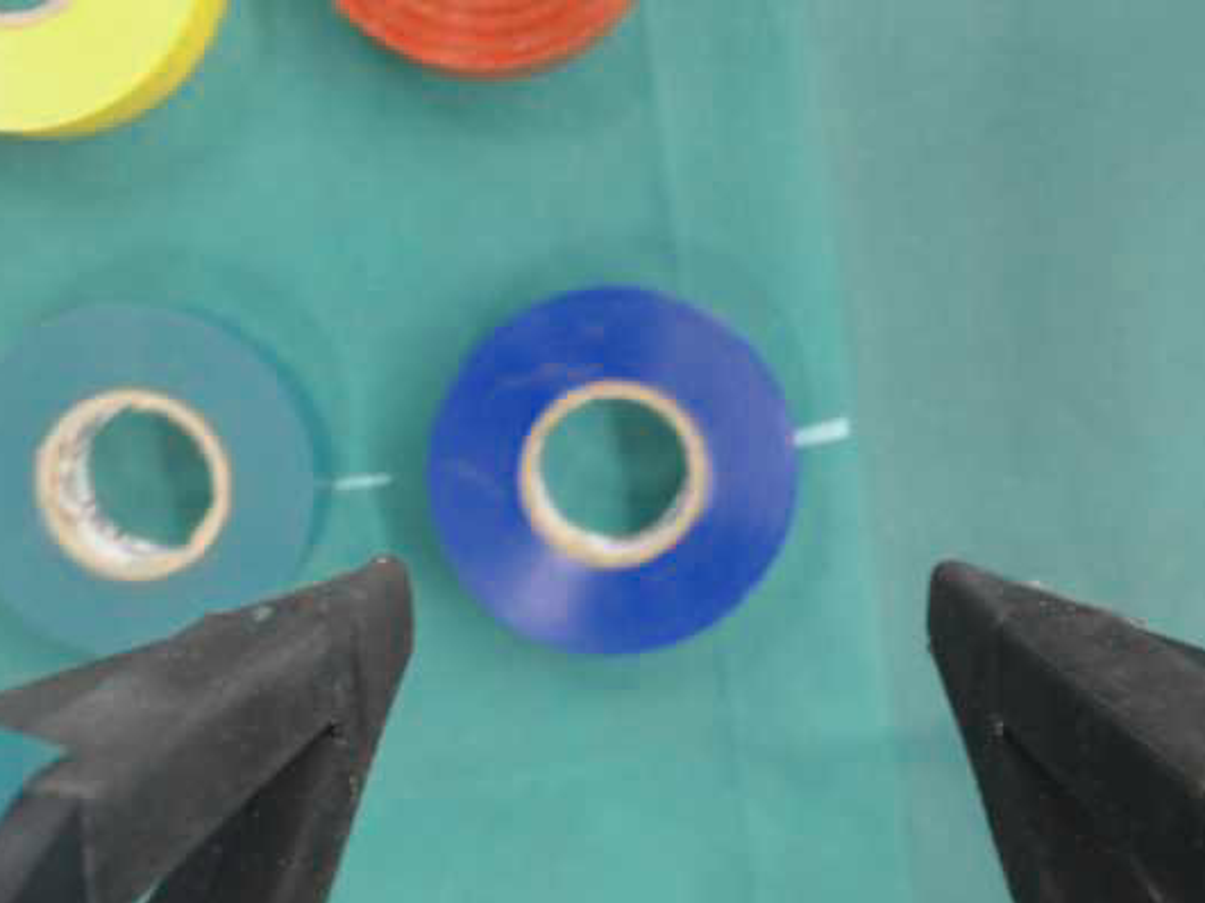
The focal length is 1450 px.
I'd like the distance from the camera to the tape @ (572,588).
Around 30.0 cm

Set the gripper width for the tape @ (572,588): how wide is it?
Around 7.5 cm

